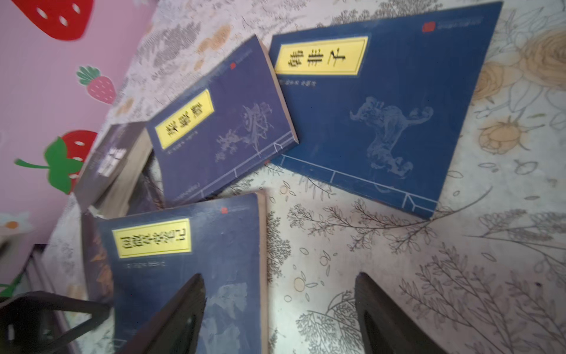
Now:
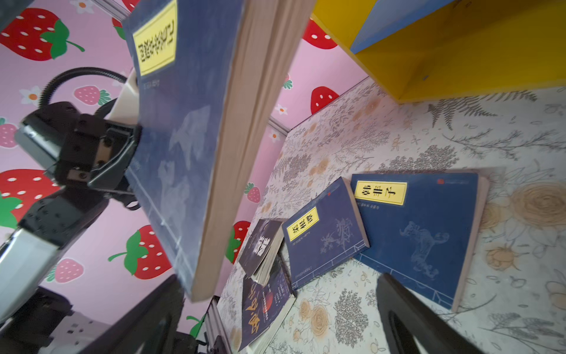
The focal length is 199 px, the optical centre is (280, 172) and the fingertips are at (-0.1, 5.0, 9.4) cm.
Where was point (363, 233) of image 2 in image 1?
[290, 123]
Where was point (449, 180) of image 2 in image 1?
[445, 23]
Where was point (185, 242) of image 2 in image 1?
out of view
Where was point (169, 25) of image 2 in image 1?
out of view
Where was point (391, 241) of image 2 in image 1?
[335, 131]
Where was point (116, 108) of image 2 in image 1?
out of view
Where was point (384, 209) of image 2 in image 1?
[325, 84]
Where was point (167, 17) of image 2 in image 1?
out of view
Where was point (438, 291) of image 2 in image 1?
[412, 193]
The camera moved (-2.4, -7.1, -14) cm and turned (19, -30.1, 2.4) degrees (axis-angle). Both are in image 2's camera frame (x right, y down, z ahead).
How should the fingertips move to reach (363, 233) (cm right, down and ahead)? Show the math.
Match in image 1: (290, 123)
Lens distortion: small, but non-square pixels can throw off triangulation
Depth ≈ 29.5 cm
Right of the camera ≈ 12.4 cm
Down from the camera ≈ 8.5 cm
From the fingertips = (right, down, depth) - fingertips = (12.4, 8.5, 29.5) - (-0.1, 5.0, 9.4) = (12.5, 3.5, 20.1) cm
Between the fingers? no
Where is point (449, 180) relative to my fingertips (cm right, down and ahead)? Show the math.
Match in image 1: (445, 23)
Lens distortion: small
With the camera's turn undone = (445, 23) rotated by (-19, 30.1, -2.4) degrees = (662, 16)
Parallax in x = 662 - 449 = 213 px
Pixels from centre = 662 - 280 = 382 px
Depth = (focal length × move right - pixels from centre × move ahead) / parallax = (199 × (-2.4) - 382 × (-14)) / 213 = (-477.6 - (-5348)) / 213 = 4870.4 / 213 = 22.9 cm
Right of the camera ≈ 19.6 cm
Down from the camera ≈ 0.9 cm
From the fingertips = (right, down, depth) - fingertips = (19.6, 0.9, 22.9) - (-0.1, 5.0, 9.4) = (19.7, -4.1, 13.5) cm
Between the fingers? no
